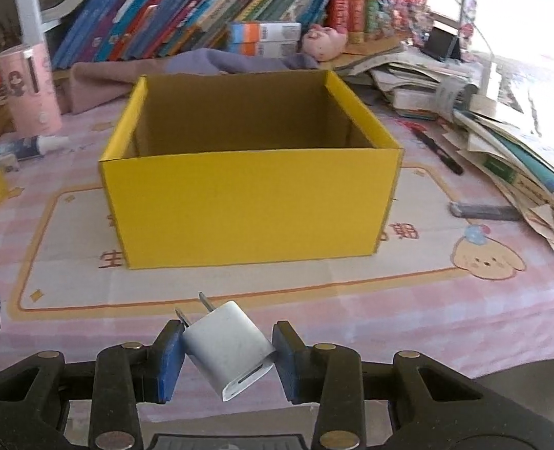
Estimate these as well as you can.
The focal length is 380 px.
State how much farther from the camera point (x=26, y=24) is than point (x=208, y=105). Give it in centimeters. No need to be exact.
=> 12 cm
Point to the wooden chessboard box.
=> I can't answer that: there isn't a wooden chessboard box in the photo.
I'd like the distance from the camera to point (x=28, y=92). Give it in centimeters. No need to be exact.
=> 49 cm
Where in the image can you see the yellow box?
=> (x=250, y=200)
